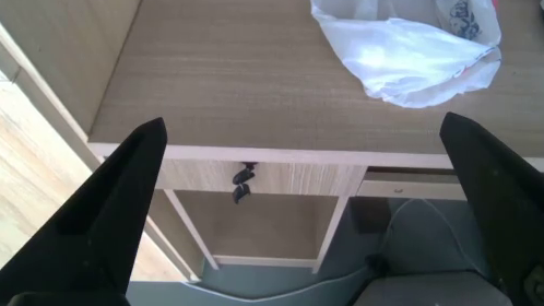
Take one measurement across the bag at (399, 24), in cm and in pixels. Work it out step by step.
Physical size ≈ 19.9 cm
Endpoints: (319, 24), (497, 24)
Size in pixels = 497 − 319 = 178 px
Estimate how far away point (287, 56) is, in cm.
45.8
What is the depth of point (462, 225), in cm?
105.3
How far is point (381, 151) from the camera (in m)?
0.383
